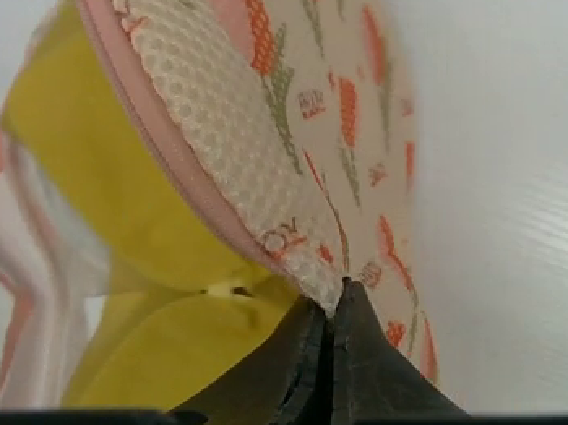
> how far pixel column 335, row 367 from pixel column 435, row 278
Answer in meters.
It's about 0.195 m.
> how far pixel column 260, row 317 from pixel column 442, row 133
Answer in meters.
It's about 0.113 m.
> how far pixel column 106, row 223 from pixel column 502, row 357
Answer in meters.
It's about 0.179 m.
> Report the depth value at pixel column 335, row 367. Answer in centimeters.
It's 9.4 cm away.
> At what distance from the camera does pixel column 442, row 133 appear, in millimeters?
Its depth is about 280 mm.
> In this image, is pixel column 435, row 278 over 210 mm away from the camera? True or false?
true
